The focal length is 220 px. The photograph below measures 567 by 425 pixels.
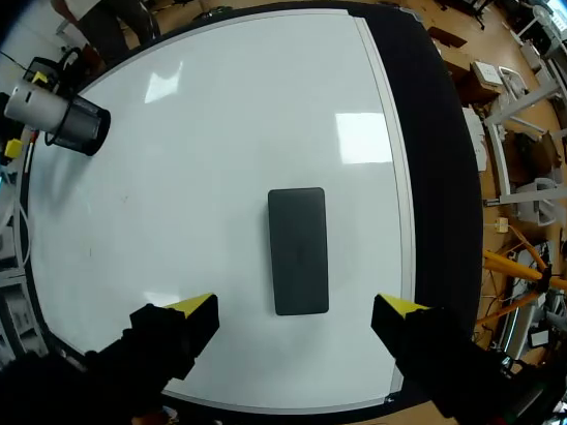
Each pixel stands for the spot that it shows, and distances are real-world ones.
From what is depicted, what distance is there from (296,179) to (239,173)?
0.195 ft

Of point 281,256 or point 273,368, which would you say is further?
point 273,368

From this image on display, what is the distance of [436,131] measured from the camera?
20.6cm

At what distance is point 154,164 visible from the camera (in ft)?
0.763

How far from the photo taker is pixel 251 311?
0.709ft

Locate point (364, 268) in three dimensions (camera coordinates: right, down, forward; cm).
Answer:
(8.3, 5.7, 20.7)

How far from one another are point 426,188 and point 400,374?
24.2 cm

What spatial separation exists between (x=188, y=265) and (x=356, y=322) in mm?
196

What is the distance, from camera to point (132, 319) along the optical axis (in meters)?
0.064

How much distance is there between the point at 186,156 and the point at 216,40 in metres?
0.187

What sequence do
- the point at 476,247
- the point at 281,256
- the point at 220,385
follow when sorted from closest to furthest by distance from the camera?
the point at 281,256, the point at 476,247, the point at 220,385

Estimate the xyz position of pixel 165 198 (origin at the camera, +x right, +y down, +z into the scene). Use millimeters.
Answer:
(-139, -18, 229)

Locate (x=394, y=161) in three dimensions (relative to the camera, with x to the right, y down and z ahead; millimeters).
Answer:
(119, -55, 208)

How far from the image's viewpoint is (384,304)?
90 millimetres

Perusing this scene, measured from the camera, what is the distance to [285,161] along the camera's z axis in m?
0.218

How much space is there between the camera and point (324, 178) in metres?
0.214

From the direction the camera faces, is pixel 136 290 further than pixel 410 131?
Yes

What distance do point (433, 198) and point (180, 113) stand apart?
12.54 inches

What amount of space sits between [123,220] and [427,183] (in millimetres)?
381

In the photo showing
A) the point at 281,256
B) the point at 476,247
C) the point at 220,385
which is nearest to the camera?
the point at 281,256

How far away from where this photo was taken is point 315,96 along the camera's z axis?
0.218 m

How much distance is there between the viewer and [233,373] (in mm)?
216
